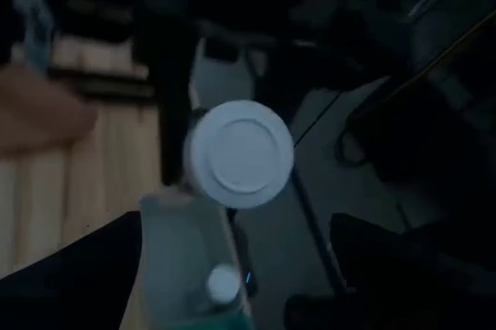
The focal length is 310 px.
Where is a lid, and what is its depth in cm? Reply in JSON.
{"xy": [240, 147], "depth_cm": 13.7}
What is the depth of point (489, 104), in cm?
203.4
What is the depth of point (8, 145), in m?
0.502
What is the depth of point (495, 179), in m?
1.946
